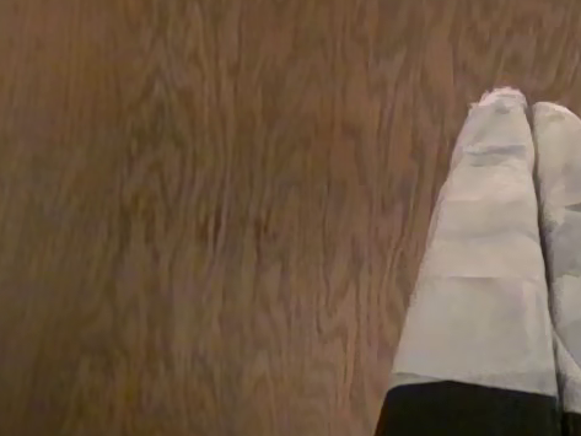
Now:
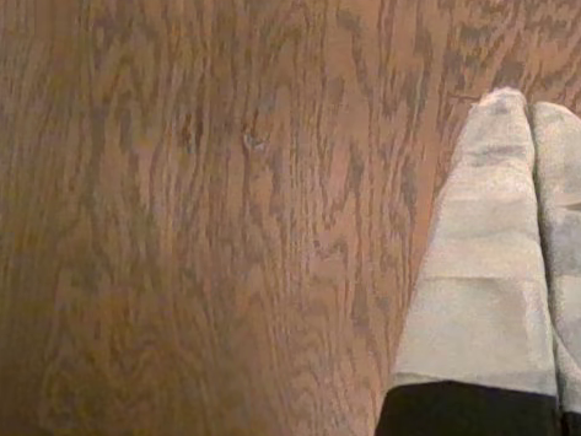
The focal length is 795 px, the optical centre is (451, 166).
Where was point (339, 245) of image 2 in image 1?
[340, 331]
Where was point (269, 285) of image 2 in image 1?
[274, 370]
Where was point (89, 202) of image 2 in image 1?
[112, 292]
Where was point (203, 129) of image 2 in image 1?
[220, 226]
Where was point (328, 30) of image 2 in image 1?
[334, 139]
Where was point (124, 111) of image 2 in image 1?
[151, 209]
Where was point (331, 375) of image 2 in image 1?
out of view
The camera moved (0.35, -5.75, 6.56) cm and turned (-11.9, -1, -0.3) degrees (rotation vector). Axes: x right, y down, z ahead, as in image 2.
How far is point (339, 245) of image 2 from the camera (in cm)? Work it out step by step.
Match in image 1: (340, 331)
Lens distortion: small
With the camera's turn undone = (340, 331) rotated by (11.9, 1, 0.3) degrees = (356, 163)
Disparity in y = 163 - 245 = -82 px
Pixels from centre = 163 - 166 = -3 px
Depth = (focal length * move down - pixels from centre * move ahead) / disparity = (795 * (-5.75) - (-3) * 6.56) / (-82) = (-4571.25 - (-19.68)) / (-82) = -4551.57 / (-82) = 55.5 cm
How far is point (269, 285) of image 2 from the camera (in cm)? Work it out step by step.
Match in image 1: (274, 370)
Lens distortion: small
With the camera's turn undone = (274, 370) rotated by (11.9, 1, 0.3) degrees = (293, 199)
Disparity in y = 199 - 285 = -86 px
Pixels from centre = 199 - 166 = 33 px
Depth = (focal length * move down - pixels from centre * move ahead) / disparity = (795 * (-5.75) - 33 * 6.56) / (-86) = (-4571.25 - 216.48) / (-86) = -4787.73 / (-86) = 55.7 cm
